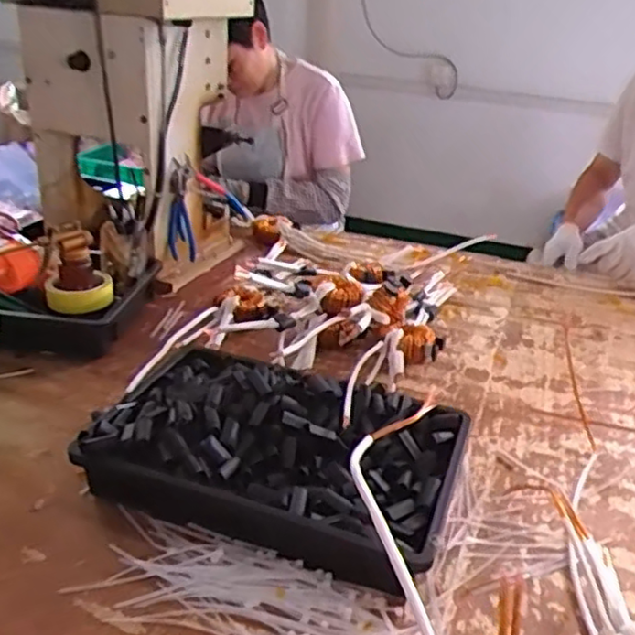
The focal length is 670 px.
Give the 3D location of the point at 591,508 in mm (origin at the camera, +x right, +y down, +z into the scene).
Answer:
(288, 200, 705)

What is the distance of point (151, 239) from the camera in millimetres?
1016

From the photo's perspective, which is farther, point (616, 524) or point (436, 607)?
point (616, 524)

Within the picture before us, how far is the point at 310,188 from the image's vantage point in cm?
142.1

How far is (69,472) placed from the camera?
2.309 ft

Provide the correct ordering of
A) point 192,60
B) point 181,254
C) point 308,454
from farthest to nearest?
1. point 181,254
2. point 192,60
3. point 308,454

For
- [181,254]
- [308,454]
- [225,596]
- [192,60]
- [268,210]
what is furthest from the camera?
[268,210]

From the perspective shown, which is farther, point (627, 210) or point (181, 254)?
point (627, 210)

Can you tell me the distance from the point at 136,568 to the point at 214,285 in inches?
25.48

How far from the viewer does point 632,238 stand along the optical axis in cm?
115.4

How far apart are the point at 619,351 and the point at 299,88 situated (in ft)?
2.66

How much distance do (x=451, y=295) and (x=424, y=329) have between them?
208 mm

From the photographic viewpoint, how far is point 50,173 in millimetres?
1057

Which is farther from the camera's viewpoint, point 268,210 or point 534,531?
point 268,210

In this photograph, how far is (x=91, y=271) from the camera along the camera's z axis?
96.1cm

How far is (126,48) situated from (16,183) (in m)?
0.53

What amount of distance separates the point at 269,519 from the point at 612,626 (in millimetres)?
294

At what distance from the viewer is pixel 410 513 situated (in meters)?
0.62

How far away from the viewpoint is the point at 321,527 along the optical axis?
58.6 centimetres

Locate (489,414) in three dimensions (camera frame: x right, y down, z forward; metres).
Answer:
(0.218, 0.122, 0.847)

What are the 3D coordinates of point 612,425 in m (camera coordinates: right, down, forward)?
(0.365, 0.134, 0.830)

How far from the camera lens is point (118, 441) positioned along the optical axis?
0.64 meters

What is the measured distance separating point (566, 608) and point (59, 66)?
90.8 centimetres
